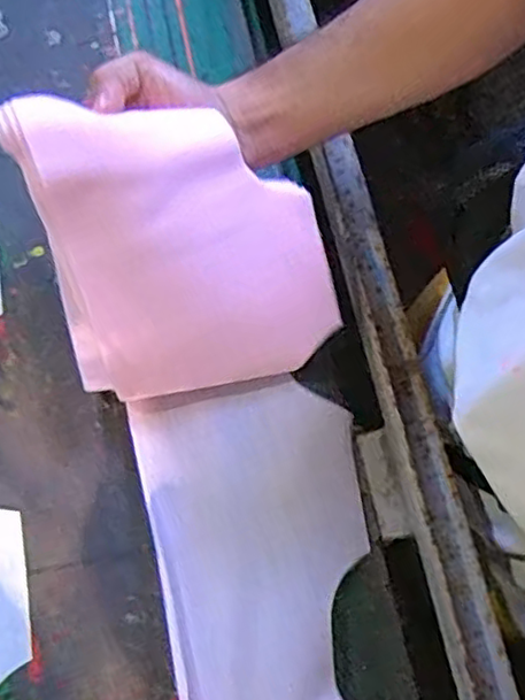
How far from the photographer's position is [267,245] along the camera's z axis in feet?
1.59

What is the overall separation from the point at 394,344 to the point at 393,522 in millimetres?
137

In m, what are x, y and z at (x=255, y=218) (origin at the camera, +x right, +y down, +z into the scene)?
(-0.005, -0.087, 0.475)

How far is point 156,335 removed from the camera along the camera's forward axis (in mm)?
486

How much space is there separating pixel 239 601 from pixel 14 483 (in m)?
0.18

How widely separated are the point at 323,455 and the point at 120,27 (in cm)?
44.4

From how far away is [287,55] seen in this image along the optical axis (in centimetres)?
47.9

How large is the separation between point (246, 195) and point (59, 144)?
0.401 feet

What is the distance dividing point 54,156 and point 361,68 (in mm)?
206

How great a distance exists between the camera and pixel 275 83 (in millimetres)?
480

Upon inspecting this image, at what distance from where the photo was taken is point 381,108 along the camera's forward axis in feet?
1.63

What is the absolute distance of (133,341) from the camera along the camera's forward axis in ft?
1.59

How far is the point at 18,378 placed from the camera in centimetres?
54.5

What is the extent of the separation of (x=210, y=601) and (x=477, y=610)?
0.18m

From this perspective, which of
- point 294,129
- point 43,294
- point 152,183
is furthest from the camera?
point 43,294

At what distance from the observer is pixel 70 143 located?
41.7 centimetres

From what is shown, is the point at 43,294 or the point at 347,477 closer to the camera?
the point at 347,477

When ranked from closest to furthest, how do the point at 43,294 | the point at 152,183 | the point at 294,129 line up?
the point at 152,183
the point at 294,129
the point at 43,294

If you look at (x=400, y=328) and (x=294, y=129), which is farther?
(x=400, y=328)

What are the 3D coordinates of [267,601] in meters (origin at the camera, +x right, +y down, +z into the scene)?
(0.003, 0.168, 0.479)

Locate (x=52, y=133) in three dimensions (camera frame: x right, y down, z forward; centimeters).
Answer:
(-12.2, -12.6, 41.3)

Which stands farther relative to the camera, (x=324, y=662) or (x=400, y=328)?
(x=400, y=328)

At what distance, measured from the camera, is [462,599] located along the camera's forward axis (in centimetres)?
49.6
